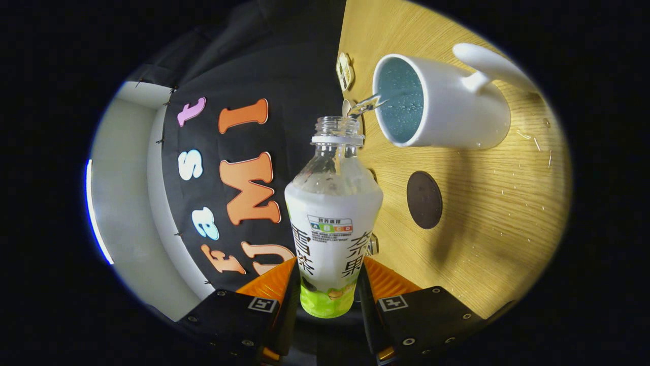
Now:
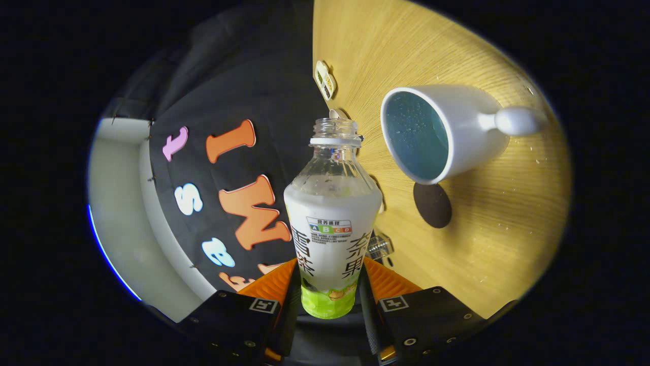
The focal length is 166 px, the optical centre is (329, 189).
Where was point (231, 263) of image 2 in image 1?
[216, 236]
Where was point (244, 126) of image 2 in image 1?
[259, 104]
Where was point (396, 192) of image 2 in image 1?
[391, 188]
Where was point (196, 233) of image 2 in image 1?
[189, 200]
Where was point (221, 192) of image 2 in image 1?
[223, 162]
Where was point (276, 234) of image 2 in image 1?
[266, 213]
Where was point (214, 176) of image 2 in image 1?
[220, 146]
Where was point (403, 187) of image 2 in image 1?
[398, 182]
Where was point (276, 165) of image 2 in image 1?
[281, 145]
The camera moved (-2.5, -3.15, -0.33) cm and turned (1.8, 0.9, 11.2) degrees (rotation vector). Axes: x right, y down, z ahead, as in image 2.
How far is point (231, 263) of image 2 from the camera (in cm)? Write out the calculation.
In image 1: (216, 236)
Lens distortion: too large to triangulate
Depth ≈ 71.8 cm
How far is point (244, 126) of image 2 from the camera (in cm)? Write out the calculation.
In image 1: (259, 104)
Lens distortion: too large to triangulate
Depth ≈ 63.8 cm
